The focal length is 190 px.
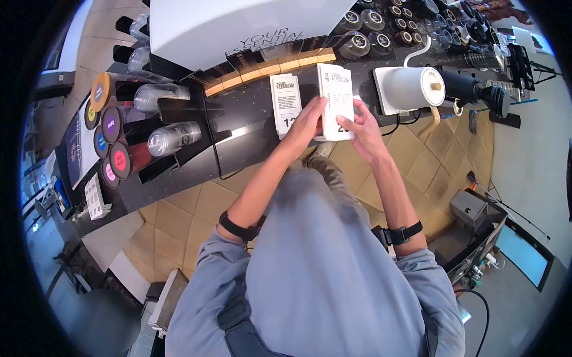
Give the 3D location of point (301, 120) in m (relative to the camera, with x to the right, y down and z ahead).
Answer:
(0.026, -0.104, 0.317)

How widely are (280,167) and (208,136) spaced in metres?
0.26

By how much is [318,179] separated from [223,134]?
0.32 meters

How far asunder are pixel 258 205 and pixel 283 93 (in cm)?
28.7

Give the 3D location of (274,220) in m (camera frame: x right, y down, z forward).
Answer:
(-0.022, 0.082, 0.359)

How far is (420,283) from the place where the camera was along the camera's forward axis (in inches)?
8.46

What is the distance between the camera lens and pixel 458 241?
136.9cm

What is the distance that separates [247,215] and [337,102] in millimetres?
288

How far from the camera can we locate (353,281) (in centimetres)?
20.5

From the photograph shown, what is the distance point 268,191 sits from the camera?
1.172ft

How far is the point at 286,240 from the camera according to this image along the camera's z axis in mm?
291

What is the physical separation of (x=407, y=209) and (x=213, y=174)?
0.53m

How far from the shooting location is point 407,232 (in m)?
0.32

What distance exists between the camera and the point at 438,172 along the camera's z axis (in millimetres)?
1580

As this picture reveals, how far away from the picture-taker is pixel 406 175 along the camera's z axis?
5.321 ft

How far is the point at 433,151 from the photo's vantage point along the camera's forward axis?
146.3 centimetres

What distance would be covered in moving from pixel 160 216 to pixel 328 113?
1.92 m

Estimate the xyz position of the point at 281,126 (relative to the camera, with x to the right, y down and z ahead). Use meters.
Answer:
(-0.013, -0.127, 0.442)
